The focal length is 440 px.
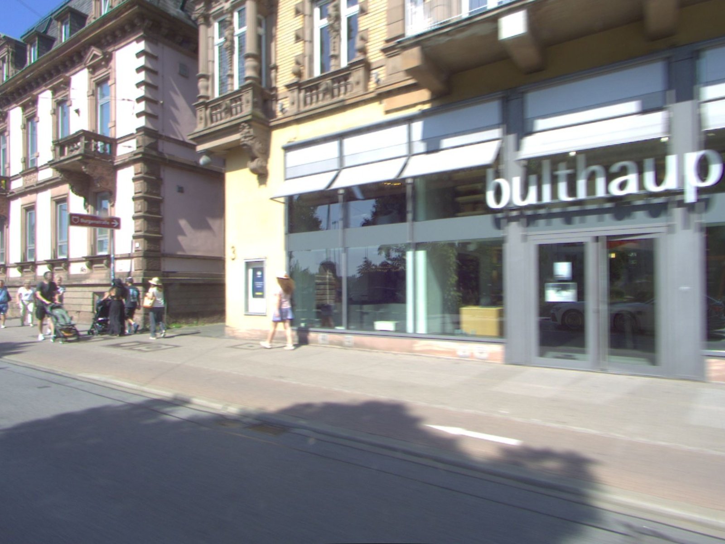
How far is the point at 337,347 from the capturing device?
391 inches

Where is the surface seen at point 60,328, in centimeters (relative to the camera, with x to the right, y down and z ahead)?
(-798, 144, 1202)

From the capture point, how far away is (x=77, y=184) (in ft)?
55.3

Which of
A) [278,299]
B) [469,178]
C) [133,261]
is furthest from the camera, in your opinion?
[133,261]

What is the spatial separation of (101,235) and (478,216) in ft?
48.2

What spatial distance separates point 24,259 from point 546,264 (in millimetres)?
22079

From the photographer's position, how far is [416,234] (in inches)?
352

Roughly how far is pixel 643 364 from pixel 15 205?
25.9 metres

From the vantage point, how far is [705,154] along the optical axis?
610 cm

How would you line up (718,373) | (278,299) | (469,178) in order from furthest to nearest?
(278,299) → (469,178) → (718,373)

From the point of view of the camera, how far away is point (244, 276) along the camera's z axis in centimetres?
1210

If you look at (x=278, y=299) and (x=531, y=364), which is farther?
(x=278, y=299)

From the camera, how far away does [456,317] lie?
34.1 ft

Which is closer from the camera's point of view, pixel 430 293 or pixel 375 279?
pixel 430 293

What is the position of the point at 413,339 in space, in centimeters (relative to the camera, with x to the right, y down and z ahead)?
(105, 132, 895)

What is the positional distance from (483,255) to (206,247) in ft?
34.4

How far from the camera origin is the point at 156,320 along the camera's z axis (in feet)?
40.5

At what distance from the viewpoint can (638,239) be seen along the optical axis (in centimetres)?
677

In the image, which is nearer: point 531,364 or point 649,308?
point 531,364

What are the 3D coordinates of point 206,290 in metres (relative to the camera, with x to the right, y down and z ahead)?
(-5.84, 0.67, 16.95)

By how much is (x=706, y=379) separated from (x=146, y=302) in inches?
484

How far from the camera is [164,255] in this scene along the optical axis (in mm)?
15603

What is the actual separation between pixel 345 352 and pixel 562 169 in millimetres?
5331
